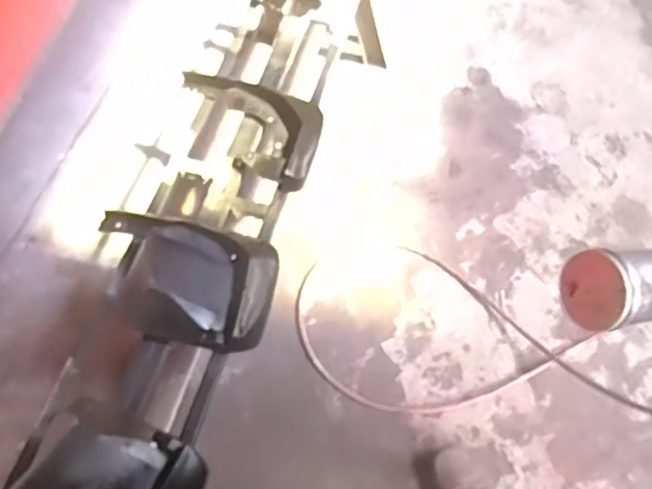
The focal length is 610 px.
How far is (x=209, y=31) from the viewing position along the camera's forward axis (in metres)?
1.84

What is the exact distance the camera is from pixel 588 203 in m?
1.63

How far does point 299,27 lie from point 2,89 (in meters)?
0.83

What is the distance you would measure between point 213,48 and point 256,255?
93.0 cm

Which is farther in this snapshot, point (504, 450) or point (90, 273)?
point (90, 273)

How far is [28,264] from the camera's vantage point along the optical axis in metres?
1.50

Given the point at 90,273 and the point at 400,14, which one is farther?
the point at 400,14

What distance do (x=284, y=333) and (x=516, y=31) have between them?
1.19 metres

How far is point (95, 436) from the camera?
93.2 cm

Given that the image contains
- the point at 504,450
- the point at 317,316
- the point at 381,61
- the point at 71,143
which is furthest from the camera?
the point at 381,61

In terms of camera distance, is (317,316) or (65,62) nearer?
(317,316)

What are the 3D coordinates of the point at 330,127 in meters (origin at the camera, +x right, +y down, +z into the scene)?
(0.010, -0.321, 1.675)

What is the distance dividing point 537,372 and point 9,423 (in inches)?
46.40

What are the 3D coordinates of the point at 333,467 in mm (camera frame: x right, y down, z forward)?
(15, 479, 1314)

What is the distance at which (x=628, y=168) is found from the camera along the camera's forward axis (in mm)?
1678

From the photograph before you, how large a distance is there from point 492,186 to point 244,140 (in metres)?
0.72

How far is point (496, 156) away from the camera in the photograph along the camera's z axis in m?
1.70

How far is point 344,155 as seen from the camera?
1643 millimetres

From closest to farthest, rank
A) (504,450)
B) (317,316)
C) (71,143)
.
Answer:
(504,450)
(317,316)
(71,143)

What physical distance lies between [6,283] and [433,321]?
1.04m

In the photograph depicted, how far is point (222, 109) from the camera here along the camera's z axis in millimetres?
1343

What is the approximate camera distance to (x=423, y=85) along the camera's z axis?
1.81m

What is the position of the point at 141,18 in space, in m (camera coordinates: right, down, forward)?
(-0.568, -0.695, 1.850)
